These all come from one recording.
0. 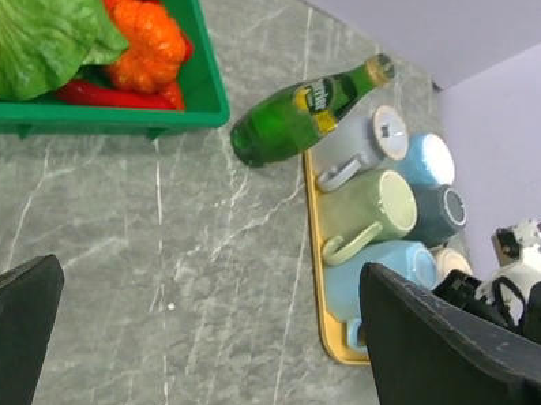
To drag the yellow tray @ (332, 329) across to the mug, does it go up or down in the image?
Up

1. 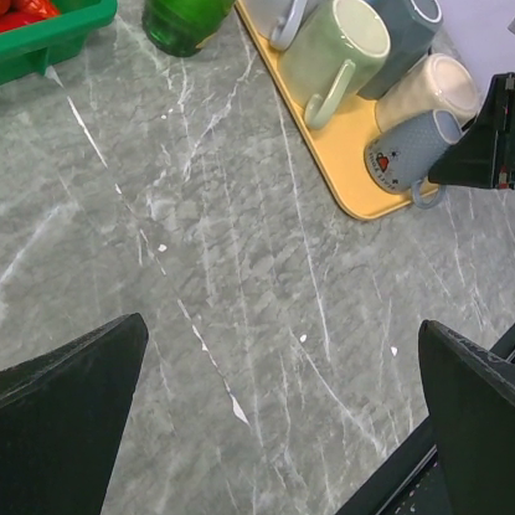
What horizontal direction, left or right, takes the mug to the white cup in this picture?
Right

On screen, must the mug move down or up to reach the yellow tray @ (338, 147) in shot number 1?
Down

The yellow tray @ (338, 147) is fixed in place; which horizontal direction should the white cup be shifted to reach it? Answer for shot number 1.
Left

